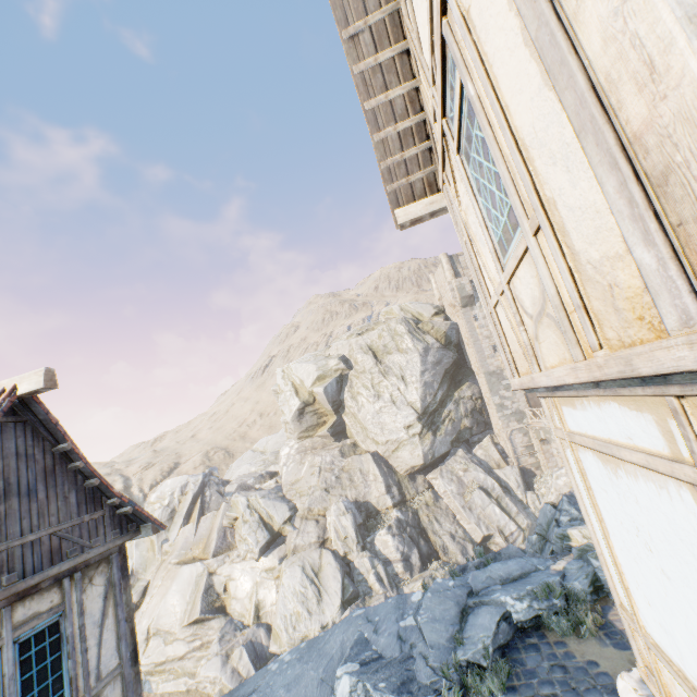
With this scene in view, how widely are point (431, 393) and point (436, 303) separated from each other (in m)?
11.9

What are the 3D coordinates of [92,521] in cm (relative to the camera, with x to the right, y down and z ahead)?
(-457, 307, 621)

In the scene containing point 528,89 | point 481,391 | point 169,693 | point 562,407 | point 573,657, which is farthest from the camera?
point 481,391

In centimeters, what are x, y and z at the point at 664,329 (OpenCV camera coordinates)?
(122, -7, 134)

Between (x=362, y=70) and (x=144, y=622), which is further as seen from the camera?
(x=144, y=622)

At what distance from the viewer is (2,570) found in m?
4.80

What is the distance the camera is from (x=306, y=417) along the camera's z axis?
118ft

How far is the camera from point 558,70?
4.70ft

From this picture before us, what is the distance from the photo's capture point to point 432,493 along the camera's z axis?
29500 millimetres

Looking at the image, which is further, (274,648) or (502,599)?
(274,648)

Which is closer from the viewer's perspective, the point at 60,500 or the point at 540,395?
the point at 540,395

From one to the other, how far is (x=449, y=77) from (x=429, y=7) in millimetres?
819

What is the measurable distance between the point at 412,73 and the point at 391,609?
9447 millimetres

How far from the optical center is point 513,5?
5.55 feet

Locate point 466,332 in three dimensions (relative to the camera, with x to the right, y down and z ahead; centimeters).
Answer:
(1149, -153, 3388)

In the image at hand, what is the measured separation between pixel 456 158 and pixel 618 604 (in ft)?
15.8

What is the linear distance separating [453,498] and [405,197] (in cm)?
2819

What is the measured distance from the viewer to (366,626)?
6762 mm

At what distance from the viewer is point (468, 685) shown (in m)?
5.11

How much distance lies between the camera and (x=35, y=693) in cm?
490

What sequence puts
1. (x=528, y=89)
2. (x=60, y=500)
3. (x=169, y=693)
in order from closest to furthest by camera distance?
(x=528, y=89) → (x=60, y=500) → (x=169, y=693)

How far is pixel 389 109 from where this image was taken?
16.2 feet

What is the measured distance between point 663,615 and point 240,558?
29.6 m
